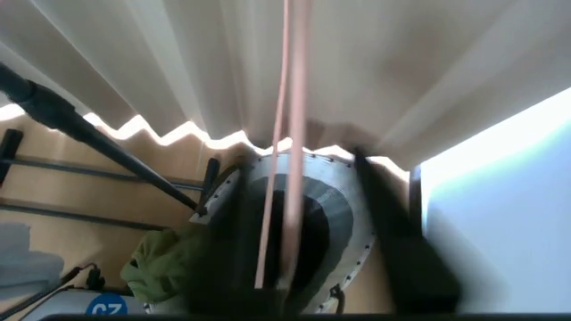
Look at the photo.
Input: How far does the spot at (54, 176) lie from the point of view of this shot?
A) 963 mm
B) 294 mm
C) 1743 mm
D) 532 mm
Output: A)
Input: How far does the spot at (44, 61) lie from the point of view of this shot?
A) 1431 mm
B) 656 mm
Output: B)
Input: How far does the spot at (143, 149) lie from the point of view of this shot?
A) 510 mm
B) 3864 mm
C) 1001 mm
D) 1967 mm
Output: C)
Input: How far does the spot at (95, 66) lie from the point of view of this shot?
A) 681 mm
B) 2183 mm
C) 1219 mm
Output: A)
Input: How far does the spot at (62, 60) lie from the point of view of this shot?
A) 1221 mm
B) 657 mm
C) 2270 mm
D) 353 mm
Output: B)
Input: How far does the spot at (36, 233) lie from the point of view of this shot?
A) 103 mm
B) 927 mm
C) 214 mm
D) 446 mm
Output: B)
